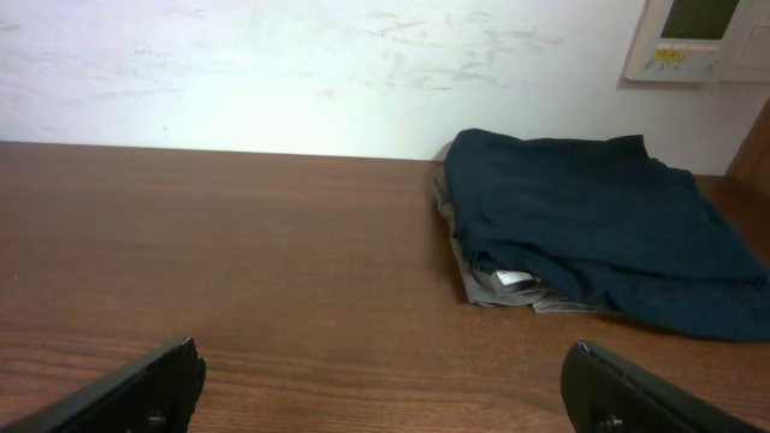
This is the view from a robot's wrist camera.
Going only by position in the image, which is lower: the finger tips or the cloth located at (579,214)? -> the finger tips
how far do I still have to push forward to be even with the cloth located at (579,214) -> 28.0 centimeters
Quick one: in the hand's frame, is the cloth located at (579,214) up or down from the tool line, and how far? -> 8.8 centimeters down
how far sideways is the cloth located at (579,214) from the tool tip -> 19.3 centimeters right
